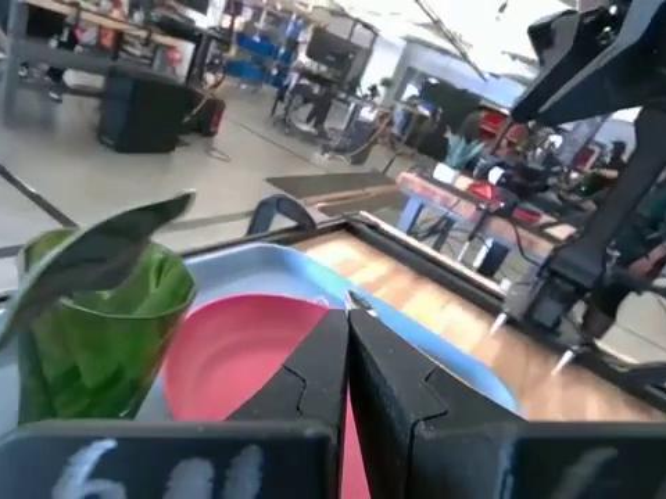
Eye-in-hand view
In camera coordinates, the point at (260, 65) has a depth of 17 feet.
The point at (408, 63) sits 16 feet from the camera.
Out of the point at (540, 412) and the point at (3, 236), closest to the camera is the point at (540, 412).
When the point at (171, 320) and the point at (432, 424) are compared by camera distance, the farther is the point at (171, 320).
